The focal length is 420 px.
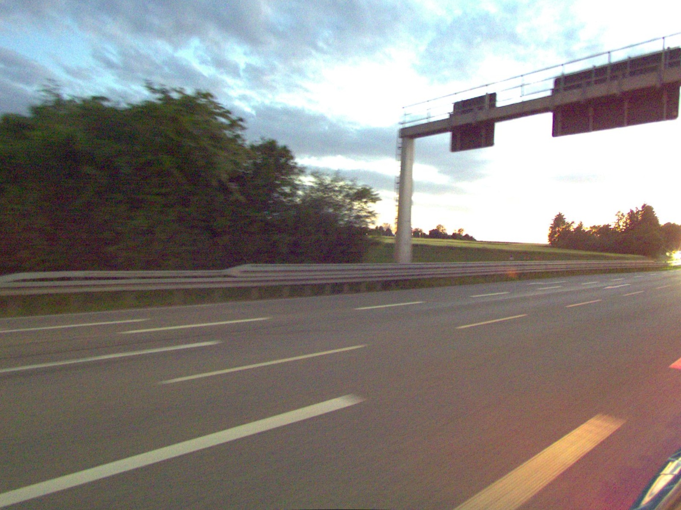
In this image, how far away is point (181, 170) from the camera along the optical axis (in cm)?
1622

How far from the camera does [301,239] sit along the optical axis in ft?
65.8

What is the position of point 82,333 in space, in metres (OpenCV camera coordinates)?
(-4.64, 1.36, 7.64)

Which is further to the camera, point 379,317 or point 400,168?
point 400,168

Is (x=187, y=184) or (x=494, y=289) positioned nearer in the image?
(x=187, y=184)

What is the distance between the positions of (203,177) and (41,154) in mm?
5244

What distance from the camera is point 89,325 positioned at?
8667mm

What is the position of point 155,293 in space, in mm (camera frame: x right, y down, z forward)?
(-6431, 1284, 14744)

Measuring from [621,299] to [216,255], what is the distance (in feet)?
49.9

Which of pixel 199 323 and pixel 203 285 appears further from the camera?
pixel 203 285

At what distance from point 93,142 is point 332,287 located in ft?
35.6

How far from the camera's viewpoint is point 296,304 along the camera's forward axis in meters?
12.8

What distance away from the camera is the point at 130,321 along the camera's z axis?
29.6ft

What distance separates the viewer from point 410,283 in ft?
67.7

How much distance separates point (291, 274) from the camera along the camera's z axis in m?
15.6

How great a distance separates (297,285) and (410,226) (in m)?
6.50

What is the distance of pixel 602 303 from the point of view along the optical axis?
44.3ft

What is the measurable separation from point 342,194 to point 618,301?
40.3 feet

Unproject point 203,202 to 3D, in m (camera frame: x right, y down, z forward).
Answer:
(-5.46, -2.03, 16.86)

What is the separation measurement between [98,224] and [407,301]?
35.7 feet

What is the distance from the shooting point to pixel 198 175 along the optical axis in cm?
1681

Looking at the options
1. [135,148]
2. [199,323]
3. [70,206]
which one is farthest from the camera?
[135,148]

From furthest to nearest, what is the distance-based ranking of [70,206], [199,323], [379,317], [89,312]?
[70,206]
[89,312]
[379,317]
[199,323]
